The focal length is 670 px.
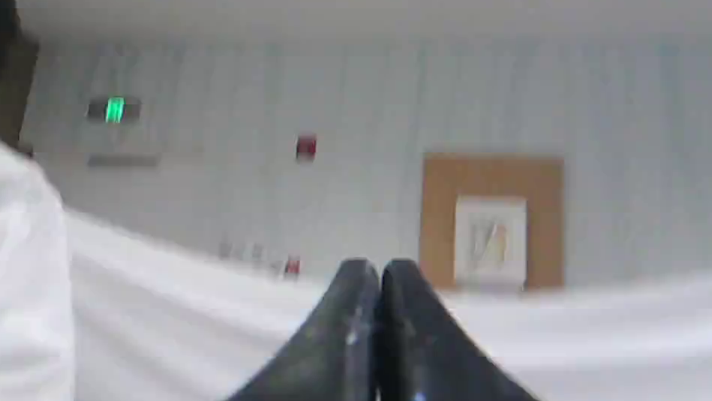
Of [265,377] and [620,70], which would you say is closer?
[265,377]

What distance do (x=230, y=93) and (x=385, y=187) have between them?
1.067m

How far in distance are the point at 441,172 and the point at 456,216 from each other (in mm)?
249

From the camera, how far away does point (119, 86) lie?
3.981m

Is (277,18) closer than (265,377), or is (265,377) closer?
(265,377)

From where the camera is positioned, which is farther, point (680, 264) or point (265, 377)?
point (680, 264)

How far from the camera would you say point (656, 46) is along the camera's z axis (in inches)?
133.55

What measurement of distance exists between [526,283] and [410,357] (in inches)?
132.65

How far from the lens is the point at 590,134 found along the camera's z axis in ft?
11.075

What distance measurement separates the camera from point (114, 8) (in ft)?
11.764

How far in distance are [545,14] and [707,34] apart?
0.798 m

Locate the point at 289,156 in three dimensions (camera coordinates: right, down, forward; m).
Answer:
(-0.367, -0.242, 3.690)

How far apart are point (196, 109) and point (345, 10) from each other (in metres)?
1.083

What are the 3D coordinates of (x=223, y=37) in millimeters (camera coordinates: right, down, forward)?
(-743, -915, 3743)

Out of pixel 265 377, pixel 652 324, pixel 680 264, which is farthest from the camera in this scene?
pixel 680 264

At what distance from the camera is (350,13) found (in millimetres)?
3381

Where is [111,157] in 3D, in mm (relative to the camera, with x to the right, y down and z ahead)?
(-1403, -250, 3897)

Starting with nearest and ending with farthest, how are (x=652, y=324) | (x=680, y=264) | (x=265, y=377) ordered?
(x=265, y=377)
(x=652, y=324)
(x=680, y=264)

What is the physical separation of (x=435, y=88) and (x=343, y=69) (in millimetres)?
531

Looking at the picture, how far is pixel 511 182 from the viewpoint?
343.7 cm

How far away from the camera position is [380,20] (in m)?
3.411

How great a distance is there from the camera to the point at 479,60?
11.745 feet

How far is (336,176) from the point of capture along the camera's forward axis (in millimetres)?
3615
